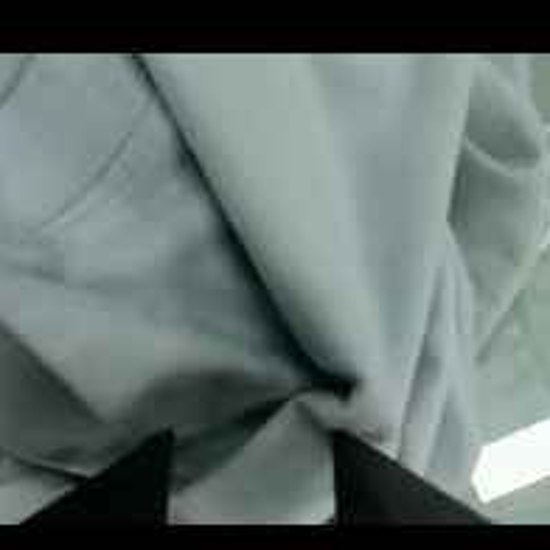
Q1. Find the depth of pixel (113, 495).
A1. 13.8cm

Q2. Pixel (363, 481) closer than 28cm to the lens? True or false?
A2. true

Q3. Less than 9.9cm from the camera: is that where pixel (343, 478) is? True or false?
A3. false

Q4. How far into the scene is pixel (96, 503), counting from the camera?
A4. 13.3cm

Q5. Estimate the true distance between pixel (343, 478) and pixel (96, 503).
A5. 7.3cm

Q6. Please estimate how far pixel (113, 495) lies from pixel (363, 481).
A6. 6.2cm

